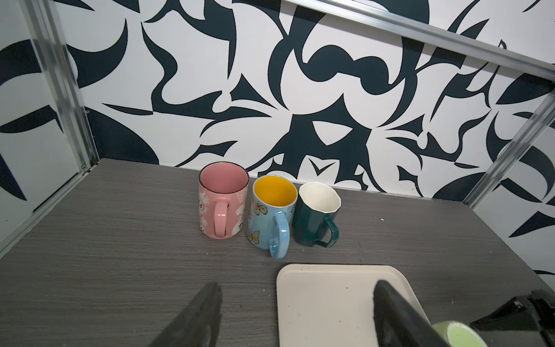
Order the spot at pixel (432, 36) and the spot at pixel (172, 126) by distance to the camera: which is closest? Format: JSON -> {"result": "spot at pixel (432, 36)"}
How far into the scene is the spot at pixel (443, 1), counting from the camera, in m? No need to be exact. Format: JSON -> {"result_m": 0.43}
Looking at this photo, what's the depth of the spot at pixel (551, 153), in m? No need to be exact. Format: JSON -> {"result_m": 0.55}
Report the depth value at the spot at pixel (535, 32). (in m) No need to be exact. Format: JSON -> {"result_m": 0.46}
Check whether the spot at pixel (428, 157) lies at a greater depth than the spot at pixel (234, 248). Format: JSON -> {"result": true}
How far is the spot at pixel (432, 36) away from the spot at pixel (428, 157), in m? No need to be exact. Format: JSON -> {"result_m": 0.35}
